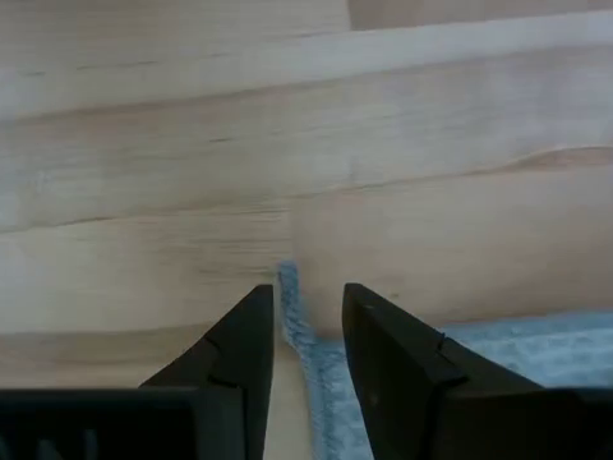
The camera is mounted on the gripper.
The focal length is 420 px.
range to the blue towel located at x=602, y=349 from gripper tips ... 10 cm
